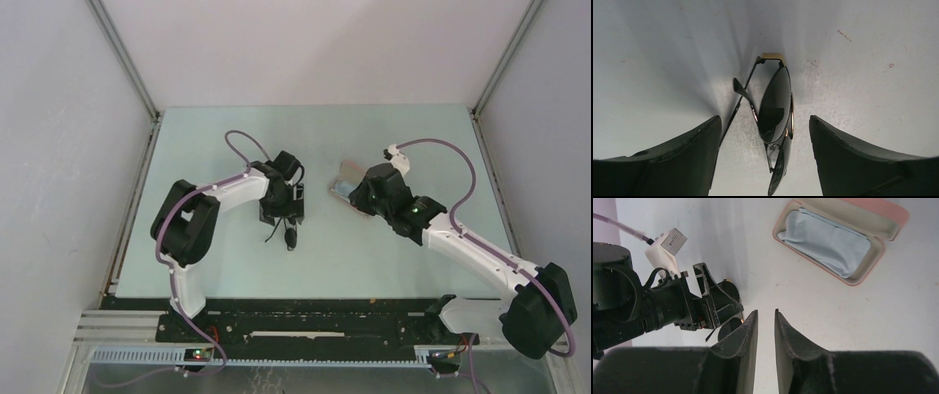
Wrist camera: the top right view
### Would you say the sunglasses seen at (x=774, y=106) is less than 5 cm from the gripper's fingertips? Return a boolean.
true

